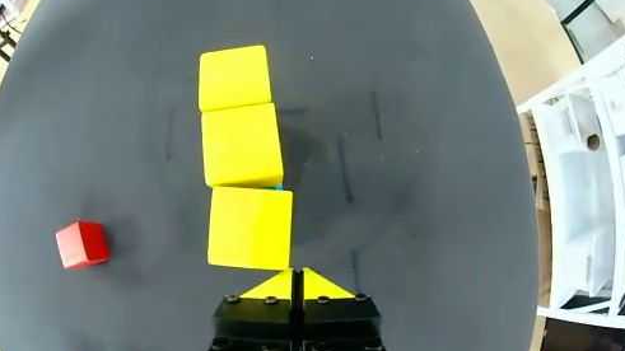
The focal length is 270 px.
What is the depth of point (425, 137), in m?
0.204
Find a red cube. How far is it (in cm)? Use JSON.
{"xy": [83, 240], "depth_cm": 13.5}
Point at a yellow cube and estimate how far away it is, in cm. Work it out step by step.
Pixel: (250, 220)
Edge pixels: (248, 267), (252, 189)
Span in the image = √((252 - 248)² + (267 - 189)²) = 78 px
True span ≈ 2.9 cm
Distance = focal length × true span / span in the image = 270 × 2.9 / 78 = 10.0 cm
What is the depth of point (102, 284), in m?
0.155
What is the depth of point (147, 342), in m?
0.150
